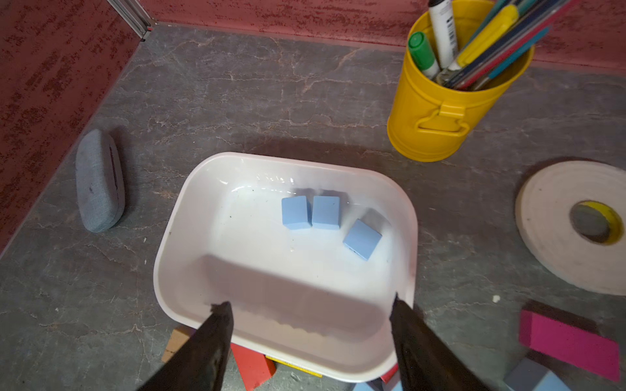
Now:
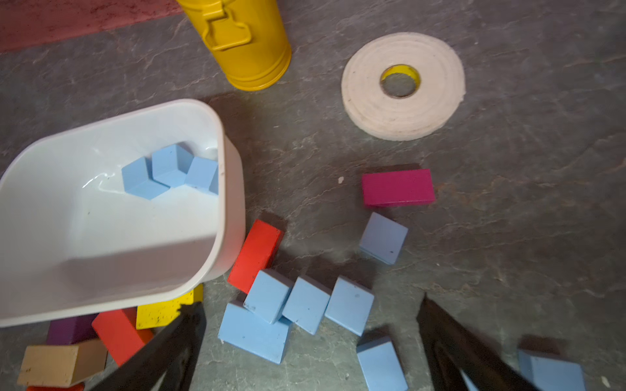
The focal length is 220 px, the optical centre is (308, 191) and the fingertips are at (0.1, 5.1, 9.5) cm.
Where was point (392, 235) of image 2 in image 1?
out of view
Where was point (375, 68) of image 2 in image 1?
[567, 195]
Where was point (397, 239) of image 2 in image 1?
out of view
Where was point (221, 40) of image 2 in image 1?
[429, 125]
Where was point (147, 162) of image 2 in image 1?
[308, 204]
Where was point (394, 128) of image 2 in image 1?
[579, 274]
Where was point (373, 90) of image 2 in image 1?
[560, 220]
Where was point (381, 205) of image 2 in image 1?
[546, 355]
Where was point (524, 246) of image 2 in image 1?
out of view
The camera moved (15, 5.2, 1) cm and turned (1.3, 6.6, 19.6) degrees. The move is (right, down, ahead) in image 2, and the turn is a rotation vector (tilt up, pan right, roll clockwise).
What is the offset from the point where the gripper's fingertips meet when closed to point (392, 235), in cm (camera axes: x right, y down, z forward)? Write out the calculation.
Same point in image 1: out of view, so can't triangulate
Depth ≈ 17.6 cm
Right of the camera ≈ 6.7 cm
Down from the camera ≈ 3.3 cm
Offset = (right, down, depth) - fingertips = (6.7, 3.3, 17.6) - (0.1, 5.1, 9.5) = (6.6, -1.8, 8.1) cm
Between the fingers? no
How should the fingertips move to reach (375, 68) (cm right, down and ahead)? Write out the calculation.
Same point in image 1: (567, 195)
Lens distortion: small
Corrected for the turn = (567, 195) rotated by (-1.3, -6.6, -19.6) degrees = (502, 126)
Shift in x = 502 - 375 = 127 px
Pixels from centre = 502 - 308 = 194 px
Depth = (focal length · move right - pixels from centre · move ahead) / shift = (220 · 15 - 194 · 1) / 127 = (3300 - 194) / 127 = 3106 / 127 = 24.5 cm
Right of the camera ≈ 7.4 cm
Down from the camera ≈ -12.8 cm
Offset = (right, down, depth) - fingertips = (7.4, -12.8, 24.5) - (0.1, 5.1, 9.5) = (7.3, -17.9, 15.0) cm
Between the fingers? no
